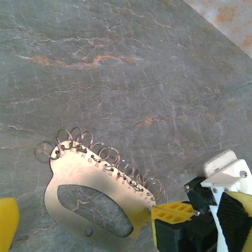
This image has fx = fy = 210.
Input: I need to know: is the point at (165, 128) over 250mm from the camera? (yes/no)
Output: Yes
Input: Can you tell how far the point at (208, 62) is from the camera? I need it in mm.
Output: 485mm, roughly.
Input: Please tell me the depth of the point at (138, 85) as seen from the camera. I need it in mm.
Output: About 316mm from the camera.
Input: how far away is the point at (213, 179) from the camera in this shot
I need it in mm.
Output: I'd say 150mm.
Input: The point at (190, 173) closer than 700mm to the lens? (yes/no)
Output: Yes
